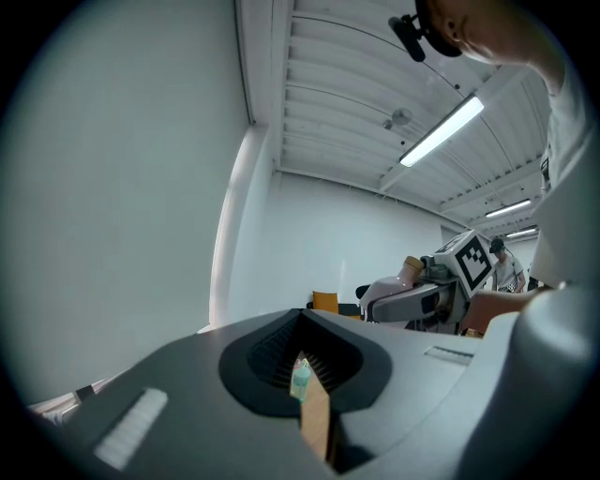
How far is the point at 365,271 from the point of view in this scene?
2230 mm

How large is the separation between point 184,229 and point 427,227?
412.2 cm

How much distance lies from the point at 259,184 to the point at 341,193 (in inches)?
61.82

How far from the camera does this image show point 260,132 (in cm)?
126.7

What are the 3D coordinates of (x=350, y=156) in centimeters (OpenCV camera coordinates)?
(81.4, -132.6, 198.8)

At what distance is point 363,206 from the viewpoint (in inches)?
96.37

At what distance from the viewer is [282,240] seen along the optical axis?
2.143 meters

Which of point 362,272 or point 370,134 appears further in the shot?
point 362,272

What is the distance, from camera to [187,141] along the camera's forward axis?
520 millimetres

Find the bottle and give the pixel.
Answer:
[301, 379]

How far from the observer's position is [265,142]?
1345mm

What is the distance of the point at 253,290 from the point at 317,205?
5.462 ft

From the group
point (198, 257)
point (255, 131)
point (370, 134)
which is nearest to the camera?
point (198, 257)

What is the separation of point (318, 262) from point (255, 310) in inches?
47.26

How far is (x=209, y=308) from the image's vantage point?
0.903 meters

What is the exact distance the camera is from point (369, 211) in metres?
2.448

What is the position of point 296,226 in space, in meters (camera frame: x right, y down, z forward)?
(-0.036, -0.203, 2.214)

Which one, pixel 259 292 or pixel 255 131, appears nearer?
pixel 255 131
